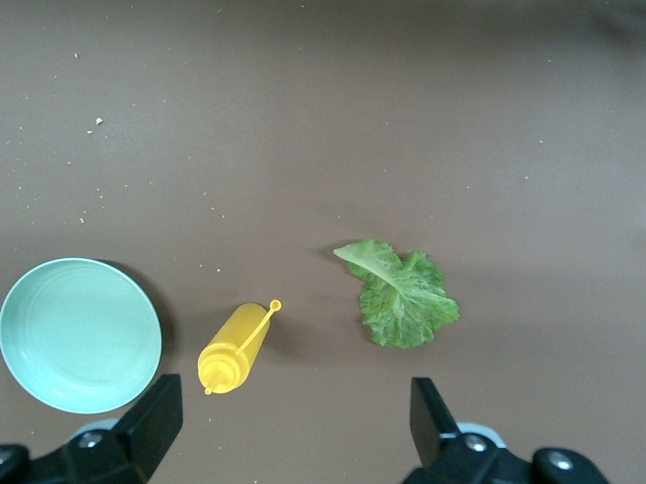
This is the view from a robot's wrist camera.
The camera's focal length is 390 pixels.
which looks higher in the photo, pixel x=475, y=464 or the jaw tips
the jaw tips

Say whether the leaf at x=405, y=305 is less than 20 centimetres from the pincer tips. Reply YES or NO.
NO

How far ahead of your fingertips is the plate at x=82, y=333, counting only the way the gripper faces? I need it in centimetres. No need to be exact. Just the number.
32

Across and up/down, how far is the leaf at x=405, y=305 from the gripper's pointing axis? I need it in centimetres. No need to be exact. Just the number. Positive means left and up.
[-11, -5]

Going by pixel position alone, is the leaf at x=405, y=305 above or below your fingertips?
above

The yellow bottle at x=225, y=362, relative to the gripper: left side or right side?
left

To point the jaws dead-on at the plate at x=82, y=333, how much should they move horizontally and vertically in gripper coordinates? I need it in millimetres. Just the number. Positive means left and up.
[296, -92]

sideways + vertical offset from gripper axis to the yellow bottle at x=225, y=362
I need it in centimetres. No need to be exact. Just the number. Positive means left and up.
[8, -7]

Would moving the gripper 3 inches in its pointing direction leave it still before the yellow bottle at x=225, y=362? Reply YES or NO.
YES

